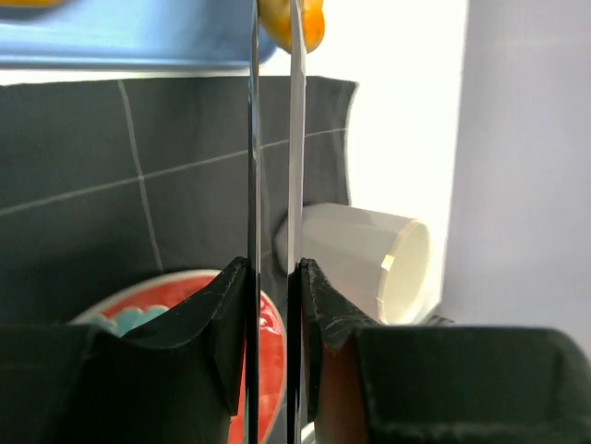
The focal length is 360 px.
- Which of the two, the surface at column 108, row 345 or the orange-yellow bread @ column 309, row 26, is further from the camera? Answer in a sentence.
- Given the surface at column 108, row 345 and the orange-yellow bread @ column 309, row 26, the farther one from the lens is the orange-yellow bread @ column 309, row 26.
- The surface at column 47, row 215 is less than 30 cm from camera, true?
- Yep.
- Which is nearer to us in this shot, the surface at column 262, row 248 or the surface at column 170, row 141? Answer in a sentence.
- In this photo, of the surface at column 262, row 248 and the surface at column 170, row 141, the one closer to the camera is the surface at column 170, row 141.
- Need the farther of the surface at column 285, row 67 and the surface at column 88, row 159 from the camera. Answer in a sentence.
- Out of the surface at column 285, row 67 and the surface at column 88, row 159, the one further from the camera is the surface at column 285, row 67.
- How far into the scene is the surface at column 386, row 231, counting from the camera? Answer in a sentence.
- The picture puts the surface at column 386, row 231 at a depth of 24.5 cm.
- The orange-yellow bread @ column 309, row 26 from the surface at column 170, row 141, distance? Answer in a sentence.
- Taking depth into account, the orange-yellow bread @ column 309, row 26 and the surface at column 170, row 141 are 10.6 cm apart.
